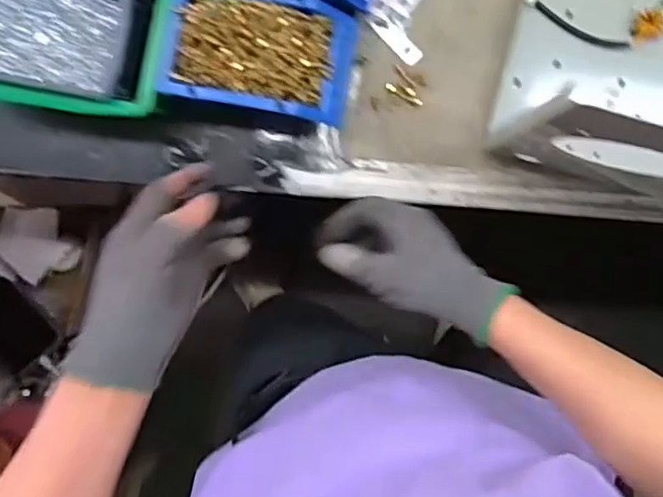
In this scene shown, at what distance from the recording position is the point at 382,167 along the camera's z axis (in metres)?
0.593

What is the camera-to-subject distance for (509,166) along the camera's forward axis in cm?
58.6

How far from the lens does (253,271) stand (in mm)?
1260

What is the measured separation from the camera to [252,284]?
4.143ft

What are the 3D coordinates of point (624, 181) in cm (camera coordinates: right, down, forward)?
(29.8, -6.6, 55.8)

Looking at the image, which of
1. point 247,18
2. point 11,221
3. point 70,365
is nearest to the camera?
point 70,365

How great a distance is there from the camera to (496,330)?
41.2cm

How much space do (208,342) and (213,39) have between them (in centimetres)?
78.5

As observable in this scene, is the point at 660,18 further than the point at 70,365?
Yes

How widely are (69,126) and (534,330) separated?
457 mm

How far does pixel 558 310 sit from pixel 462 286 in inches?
40.33

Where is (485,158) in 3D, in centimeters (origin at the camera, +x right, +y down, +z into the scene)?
(16.0, -9.2, 58.7)

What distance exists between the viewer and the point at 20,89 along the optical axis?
21.07 inches

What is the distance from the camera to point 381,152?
0.600 m

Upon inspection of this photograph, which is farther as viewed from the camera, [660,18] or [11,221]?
[11,221]

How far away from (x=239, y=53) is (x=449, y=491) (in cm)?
38.2

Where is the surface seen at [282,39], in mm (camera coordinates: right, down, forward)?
(-39, -182, 515)

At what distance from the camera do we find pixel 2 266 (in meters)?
0.940

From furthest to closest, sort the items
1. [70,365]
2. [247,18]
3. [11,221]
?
1. [11,221]
2. [247,18]
3. [70,365]

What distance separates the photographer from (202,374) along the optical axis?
1210 millimetres

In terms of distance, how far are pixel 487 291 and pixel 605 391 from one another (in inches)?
4.25

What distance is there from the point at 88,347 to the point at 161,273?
6.1cm

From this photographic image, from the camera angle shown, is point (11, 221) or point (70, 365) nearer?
point (70, 365)
